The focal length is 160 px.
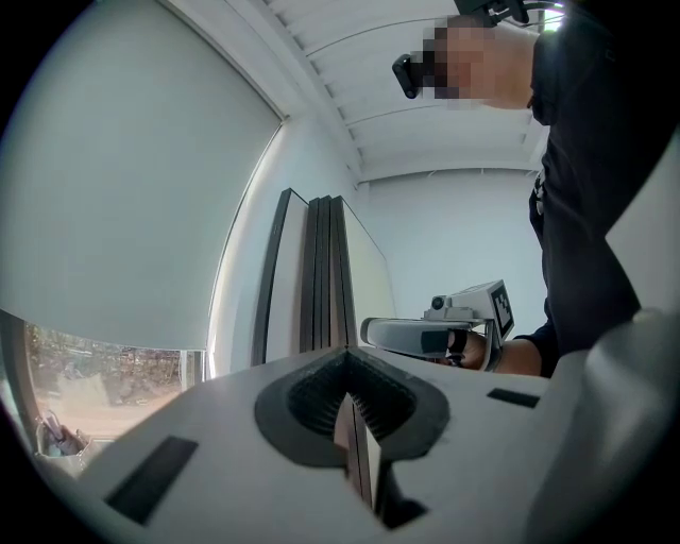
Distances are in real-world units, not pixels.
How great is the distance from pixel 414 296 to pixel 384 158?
140.3cm

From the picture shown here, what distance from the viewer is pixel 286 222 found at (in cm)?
65.3

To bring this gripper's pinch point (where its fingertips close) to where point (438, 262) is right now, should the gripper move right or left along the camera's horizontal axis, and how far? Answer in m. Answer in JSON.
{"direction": "right", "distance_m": 0.781}

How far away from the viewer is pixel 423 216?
1337 millimetres

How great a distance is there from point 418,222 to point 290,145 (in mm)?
1187

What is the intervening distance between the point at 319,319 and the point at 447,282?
1.072 metres

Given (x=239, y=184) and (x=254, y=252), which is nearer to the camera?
(x=254, y=252)

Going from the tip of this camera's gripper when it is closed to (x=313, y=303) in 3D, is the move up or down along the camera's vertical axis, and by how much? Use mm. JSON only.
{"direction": "down", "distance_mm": 63}

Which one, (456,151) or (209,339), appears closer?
(209,339)

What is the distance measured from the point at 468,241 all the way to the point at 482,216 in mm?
306

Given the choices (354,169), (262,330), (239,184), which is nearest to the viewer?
(262,330)

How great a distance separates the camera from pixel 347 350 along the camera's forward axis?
10.0cm

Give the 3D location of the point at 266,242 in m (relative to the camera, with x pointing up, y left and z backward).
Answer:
(0.127, 0.325, -0.655)

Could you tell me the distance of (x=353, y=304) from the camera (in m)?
0.515

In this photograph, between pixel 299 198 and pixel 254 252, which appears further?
pixel 299 198

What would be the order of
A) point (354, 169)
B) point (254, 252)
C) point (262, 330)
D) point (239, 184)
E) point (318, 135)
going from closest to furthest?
1. point (262, 330)
2. point (254, 252)
3. point (239, 184)
4. point (318, 135)
5. point (354, 169)

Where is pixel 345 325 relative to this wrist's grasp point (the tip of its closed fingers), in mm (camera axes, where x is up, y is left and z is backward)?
(-122, -8, -394)

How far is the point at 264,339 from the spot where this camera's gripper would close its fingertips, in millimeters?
497

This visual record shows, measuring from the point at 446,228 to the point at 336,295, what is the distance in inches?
48.63

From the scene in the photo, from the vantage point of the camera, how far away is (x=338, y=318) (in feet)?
1.707

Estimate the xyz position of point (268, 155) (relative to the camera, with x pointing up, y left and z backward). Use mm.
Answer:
(732, 456, -828)

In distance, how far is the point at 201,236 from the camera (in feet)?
1.939

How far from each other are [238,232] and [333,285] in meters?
0.520

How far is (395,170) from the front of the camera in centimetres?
146.1

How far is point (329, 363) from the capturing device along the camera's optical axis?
0.089 meters

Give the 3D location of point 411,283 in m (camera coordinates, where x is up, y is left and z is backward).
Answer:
(-0.092, -0.571, -1.230)

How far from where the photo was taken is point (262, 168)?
2.616ft
